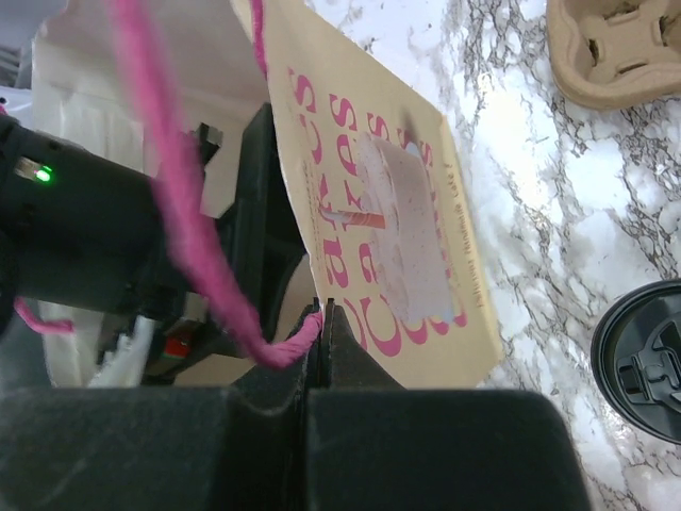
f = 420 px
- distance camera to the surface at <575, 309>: 34.2 centimeters
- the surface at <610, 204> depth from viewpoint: 33.2 centimeters
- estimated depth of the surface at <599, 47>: 31.4 centimeters
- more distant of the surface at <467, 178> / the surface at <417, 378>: The surface at <467, 178>
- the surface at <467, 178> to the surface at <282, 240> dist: 26.1 centimeters
